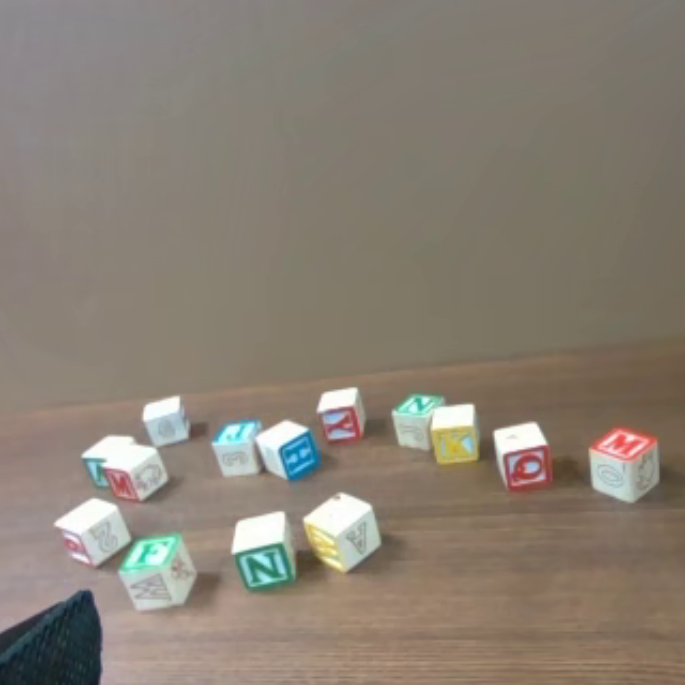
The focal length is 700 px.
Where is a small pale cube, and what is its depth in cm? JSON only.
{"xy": [95, 536], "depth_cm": 44.4}
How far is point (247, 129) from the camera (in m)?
0.565
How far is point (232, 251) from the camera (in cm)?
61.7
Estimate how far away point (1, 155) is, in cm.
60.3
